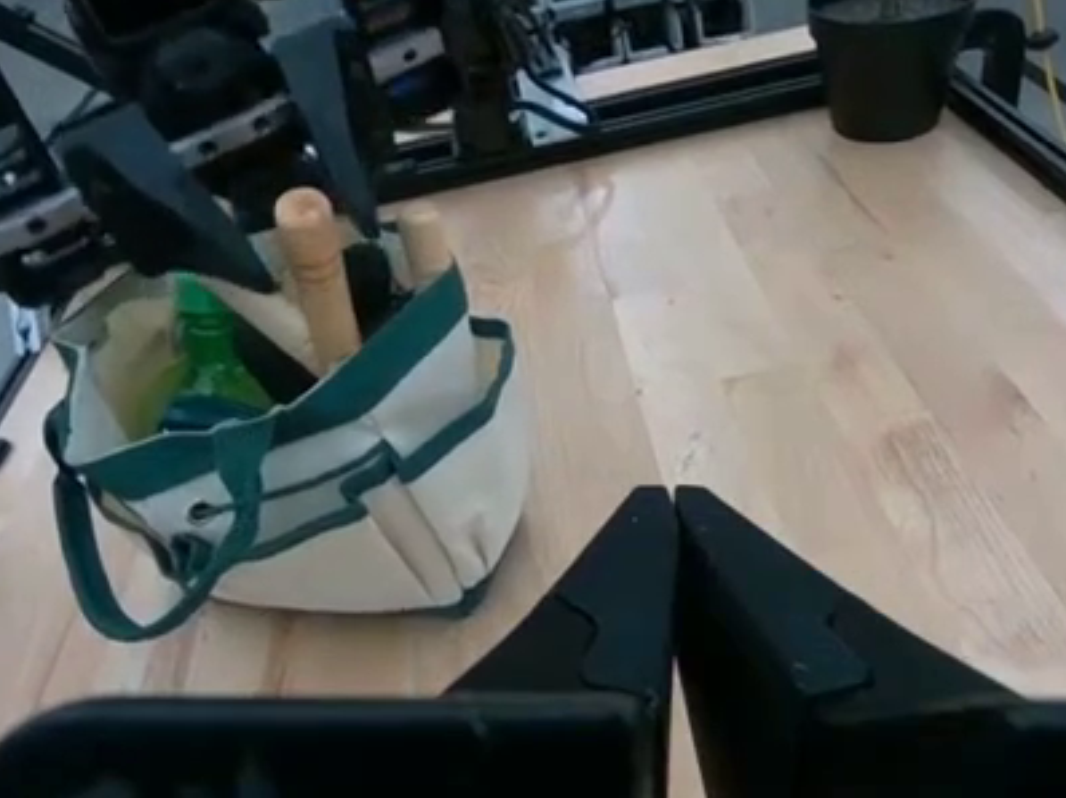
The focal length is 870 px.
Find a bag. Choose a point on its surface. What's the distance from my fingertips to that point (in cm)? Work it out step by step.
Where the fingertips would meet: at (665, 525), depth ≈ 10.9 cm
Bag: at (336, 504), depth ≈ 31.7 cm
Forward = object depth - fingertip depth = 31.7 - 10.9 = 20.8 cm
Right of the fingertips ≈ -10.0 cm
Down from the fingertips ≈ 2.8 cm
Total distance = √(forward² + right² + down²) = √(20.8² + (-10.0)² + 2.8²) = 23.2 cm
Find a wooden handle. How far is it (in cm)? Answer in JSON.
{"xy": [312, 242], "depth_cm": 26.1}
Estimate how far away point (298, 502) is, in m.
0.31
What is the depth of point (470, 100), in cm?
70.1
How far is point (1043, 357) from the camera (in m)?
0.45
